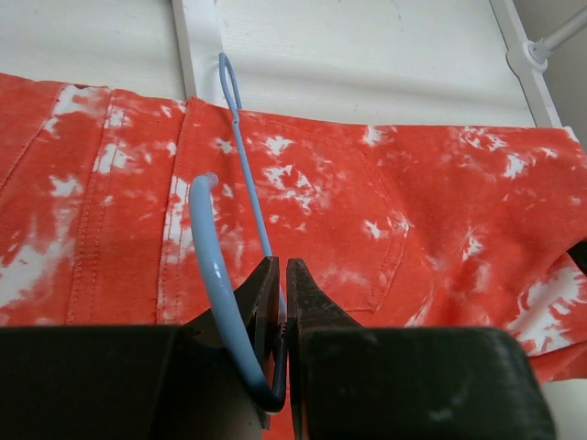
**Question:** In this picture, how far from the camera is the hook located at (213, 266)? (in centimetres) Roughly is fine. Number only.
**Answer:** 7

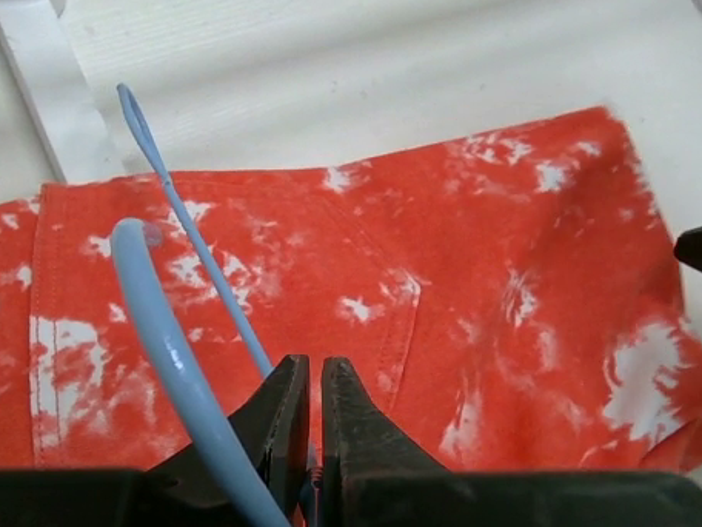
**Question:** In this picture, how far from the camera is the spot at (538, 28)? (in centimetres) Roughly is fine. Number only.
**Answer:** 45

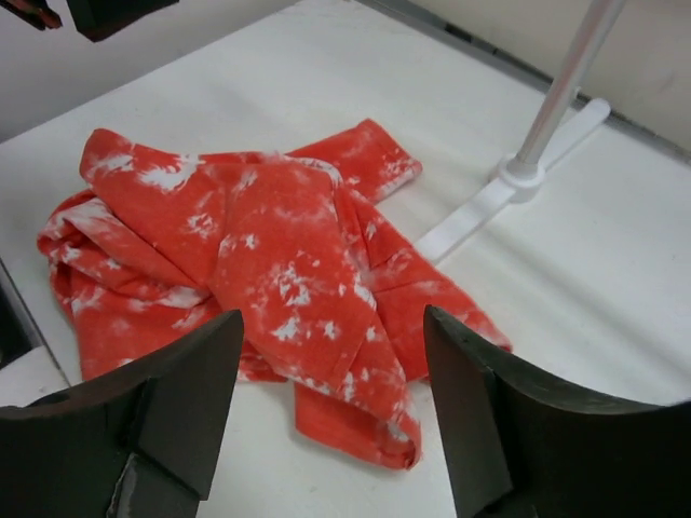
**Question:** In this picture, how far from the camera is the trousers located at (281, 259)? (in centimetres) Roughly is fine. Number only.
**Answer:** 37

